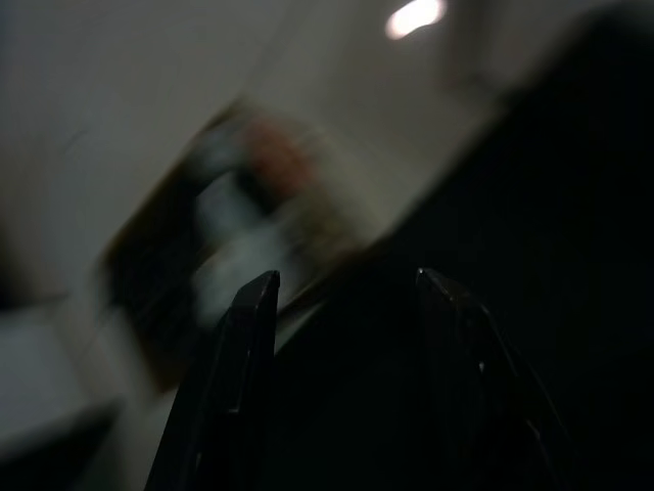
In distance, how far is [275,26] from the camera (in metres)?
0.773

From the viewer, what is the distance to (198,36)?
846mm

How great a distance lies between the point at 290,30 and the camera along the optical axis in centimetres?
76.0

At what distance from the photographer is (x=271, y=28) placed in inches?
30.57

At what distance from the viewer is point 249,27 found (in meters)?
0.794
